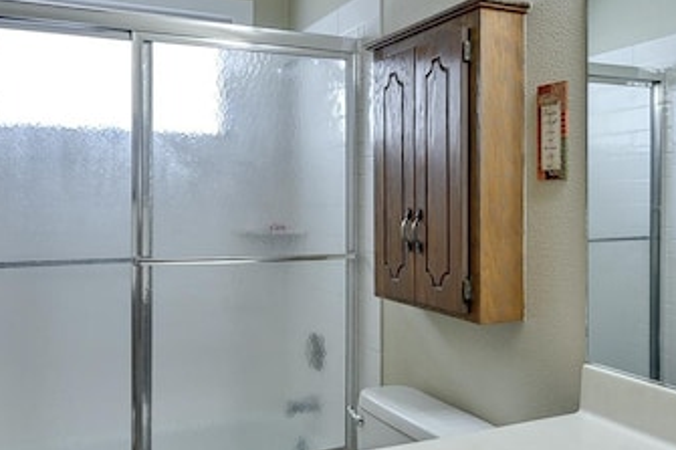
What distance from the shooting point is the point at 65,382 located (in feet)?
6.86

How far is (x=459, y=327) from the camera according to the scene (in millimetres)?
1913

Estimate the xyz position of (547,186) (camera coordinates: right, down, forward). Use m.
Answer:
(0.49, -0.09, 1.59)

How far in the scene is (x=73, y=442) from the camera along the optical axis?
6.89 feet

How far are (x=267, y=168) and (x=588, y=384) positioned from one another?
1.34 meters

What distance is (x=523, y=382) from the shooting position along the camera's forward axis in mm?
1662

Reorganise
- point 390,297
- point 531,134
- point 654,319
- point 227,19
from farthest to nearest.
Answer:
1. point 227,19
2. point 390,297
3. point 531,134
4. point 654,319

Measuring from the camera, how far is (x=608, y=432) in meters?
1.32

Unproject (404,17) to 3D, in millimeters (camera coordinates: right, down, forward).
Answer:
(215, -660, 2238)

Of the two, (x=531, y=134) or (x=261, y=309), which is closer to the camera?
(x=531, y=134)

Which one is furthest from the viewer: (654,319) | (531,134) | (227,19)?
(227,19)

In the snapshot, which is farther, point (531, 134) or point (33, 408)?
point (33, 408)

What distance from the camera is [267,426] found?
7.81 ft

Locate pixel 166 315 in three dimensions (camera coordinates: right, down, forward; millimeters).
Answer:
(-567, 303, 2222)

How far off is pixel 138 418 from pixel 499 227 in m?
1.33

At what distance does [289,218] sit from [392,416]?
0.86m

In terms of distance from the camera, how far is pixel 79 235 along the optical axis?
2.11 meters

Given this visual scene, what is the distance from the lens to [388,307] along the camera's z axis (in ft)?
7.57

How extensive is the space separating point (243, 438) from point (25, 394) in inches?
28.8

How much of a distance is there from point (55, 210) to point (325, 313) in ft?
3.20

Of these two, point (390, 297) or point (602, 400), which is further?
point (390, 297)

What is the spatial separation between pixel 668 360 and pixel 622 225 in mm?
297

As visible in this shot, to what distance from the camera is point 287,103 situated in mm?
2421
